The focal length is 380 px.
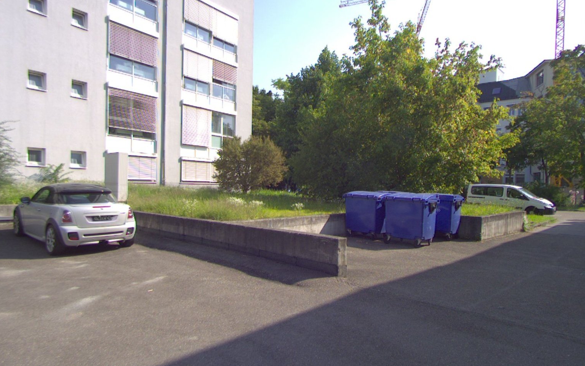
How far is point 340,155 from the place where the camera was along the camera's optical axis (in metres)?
16.0

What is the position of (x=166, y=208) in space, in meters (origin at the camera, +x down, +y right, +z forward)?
(0.65, -3.44, 10.34)

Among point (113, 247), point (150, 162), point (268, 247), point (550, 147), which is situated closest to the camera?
point (268, 247)

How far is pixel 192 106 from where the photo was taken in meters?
22.3

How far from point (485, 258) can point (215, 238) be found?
586 cm

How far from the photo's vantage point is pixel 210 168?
2345 cm

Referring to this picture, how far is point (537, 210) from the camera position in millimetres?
22369

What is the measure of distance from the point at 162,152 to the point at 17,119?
22.5 ft

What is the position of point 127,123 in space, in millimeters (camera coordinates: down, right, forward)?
(-2855, -8234, 18894)

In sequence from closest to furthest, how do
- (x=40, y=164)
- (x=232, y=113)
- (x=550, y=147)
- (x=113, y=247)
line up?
(x=113, y=247) < (x=40, y=164) < (x=232, y=113) < (x=550, y=147)

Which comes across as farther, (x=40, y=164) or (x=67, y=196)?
(x=40, y=164)

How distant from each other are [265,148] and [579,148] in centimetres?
3156

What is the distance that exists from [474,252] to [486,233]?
2.67 meters

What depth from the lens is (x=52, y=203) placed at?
7876 millimetres

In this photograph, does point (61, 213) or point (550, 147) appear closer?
point (61, 213)

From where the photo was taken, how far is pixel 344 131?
50.3 feet

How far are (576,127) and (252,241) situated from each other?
36.3 m

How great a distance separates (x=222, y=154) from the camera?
21.0 metres

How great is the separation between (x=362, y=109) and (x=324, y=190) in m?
4.21

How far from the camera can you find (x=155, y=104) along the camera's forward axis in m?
20.4

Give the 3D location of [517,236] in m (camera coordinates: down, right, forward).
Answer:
(1.66, 7.17, 12.28)

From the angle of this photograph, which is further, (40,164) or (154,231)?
(40,164)

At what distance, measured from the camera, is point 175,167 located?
21339 mm
